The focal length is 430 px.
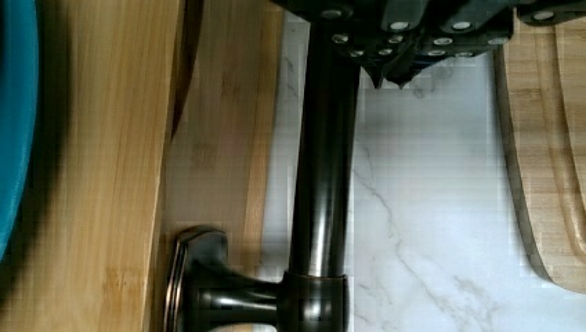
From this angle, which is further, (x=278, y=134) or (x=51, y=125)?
(x=278, y=134)

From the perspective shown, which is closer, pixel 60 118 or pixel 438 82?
pixel 60 118

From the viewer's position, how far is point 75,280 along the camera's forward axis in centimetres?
11.9

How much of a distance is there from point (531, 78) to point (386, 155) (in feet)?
0.256

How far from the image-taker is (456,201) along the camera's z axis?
21.9 centimetres

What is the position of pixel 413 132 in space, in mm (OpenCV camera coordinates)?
(60, -15, 223)

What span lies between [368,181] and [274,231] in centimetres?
5.7

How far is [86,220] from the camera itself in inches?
4.68

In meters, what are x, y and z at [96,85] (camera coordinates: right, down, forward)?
(-0.057, -0.021, 0.119)

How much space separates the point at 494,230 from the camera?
0.705ft

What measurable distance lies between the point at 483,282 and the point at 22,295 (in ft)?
0.646

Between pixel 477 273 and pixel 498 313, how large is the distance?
0.022 meters

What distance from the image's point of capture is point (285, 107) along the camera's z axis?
234 mm

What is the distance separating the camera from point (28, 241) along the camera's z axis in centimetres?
12.2

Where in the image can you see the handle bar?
(322, 172)

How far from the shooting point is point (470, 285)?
0.217m

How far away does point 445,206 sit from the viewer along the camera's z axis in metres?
0.220
